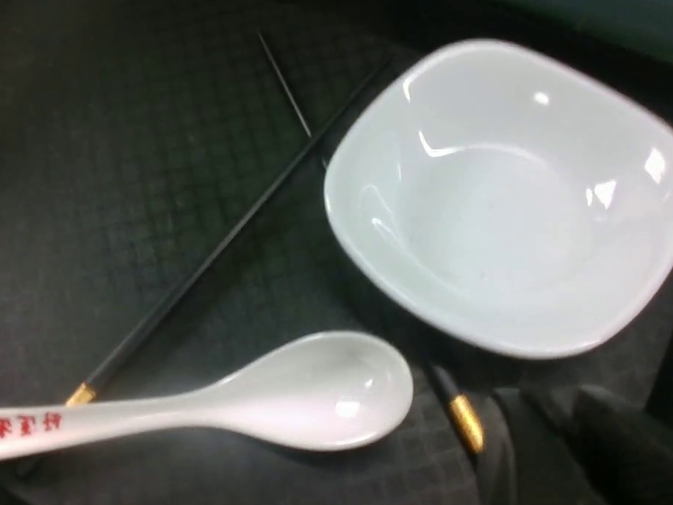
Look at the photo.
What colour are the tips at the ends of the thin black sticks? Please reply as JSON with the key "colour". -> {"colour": "gold"}
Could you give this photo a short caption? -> Tableware on a dark, grid-marked surface
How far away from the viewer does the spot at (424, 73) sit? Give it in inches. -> 11.2 in.
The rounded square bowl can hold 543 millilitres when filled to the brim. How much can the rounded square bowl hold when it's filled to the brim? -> The bowl can hold 543 millilitres.
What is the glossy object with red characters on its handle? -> It is a spoon.
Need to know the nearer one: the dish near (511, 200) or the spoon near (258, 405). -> The spoon.
